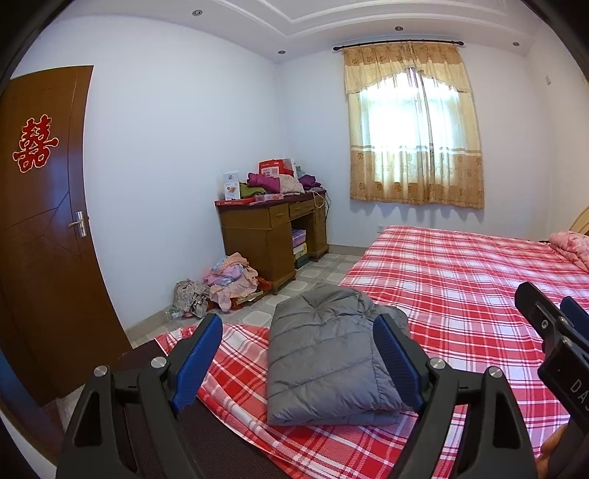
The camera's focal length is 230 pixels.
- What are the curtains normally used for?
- They are used to block light and give privacy at a window.
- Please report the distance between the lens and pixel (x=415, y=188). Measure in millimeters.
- approximately 2025mm
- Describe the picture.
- A bedroom with a grey quilted garment folded on a red and white plaid bed, a wooden desk piled with items, clothes on the tiled floor, a curtained window, a brown door, and black and blue gripper fingers in the foreground.
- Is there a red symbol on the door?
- Yes, there is a red symbol on the brown door.
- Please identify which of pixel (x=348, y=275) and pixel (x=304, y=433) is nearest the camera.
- pixel (x=304, y=433)
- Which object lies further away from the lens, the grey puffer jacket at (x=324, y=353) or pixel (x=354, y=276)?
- pixel (x=354, y=276)
